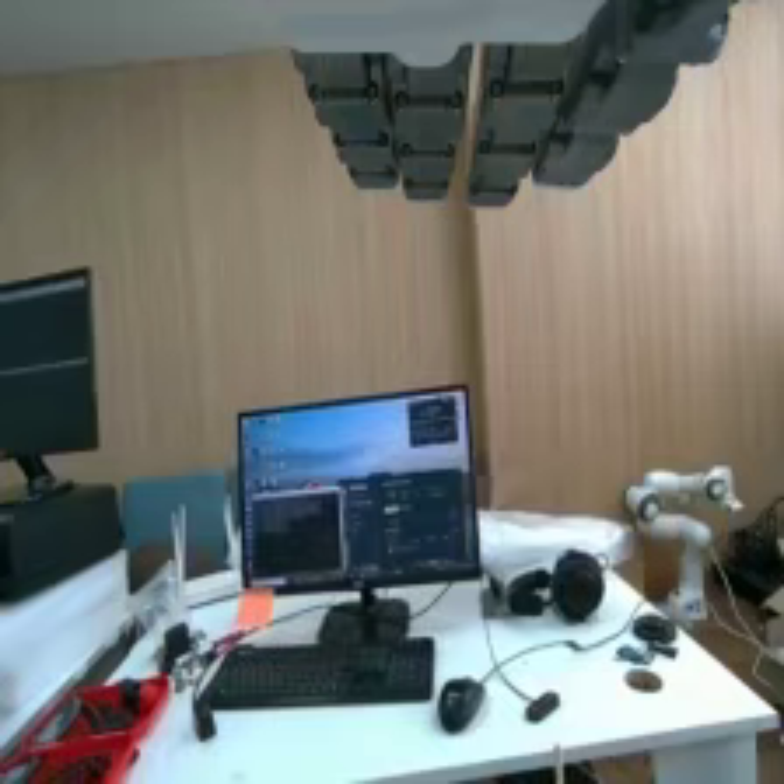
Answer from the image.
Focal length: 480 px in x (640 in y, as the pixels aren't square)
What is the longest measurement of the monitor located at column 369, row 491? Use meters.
0.540
